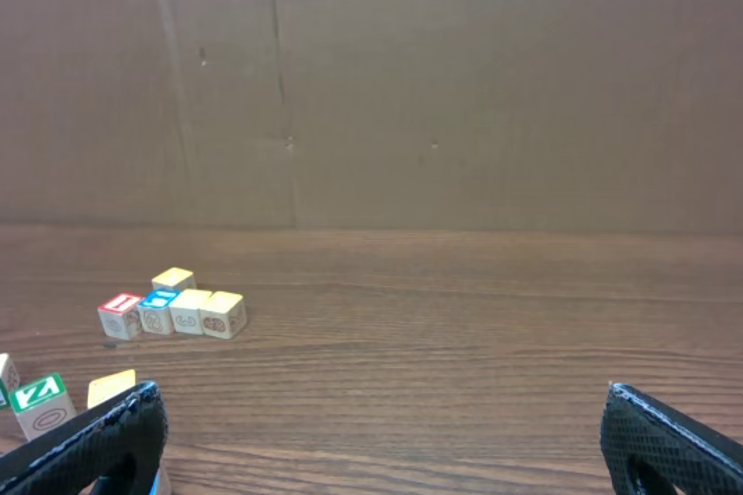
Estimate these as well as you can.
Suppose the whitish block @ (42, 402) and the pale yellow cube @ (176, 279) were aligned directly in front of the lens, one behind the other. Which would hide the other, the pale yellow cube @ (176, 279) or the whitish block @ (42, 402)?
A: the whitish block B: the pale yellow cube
A
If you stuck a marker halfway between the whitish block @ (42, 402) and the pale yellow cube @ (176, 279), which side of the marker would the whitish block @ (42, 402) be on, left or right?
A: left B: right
A
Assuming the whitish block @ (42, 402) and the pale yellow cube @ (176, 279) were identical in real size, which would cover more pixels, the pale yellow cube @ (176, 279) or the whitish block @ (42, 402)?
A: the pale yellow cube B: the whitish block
B
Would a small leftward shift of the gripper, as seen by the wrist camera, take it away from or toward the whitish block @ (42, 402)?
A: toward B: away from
A
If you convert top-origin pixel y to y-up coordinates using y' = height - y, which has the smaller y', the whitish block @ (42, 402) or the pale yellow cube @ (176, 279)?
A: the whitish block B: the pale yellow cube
A
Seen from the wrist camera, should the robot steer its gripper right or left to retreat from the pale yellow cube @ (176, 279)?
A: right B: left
A
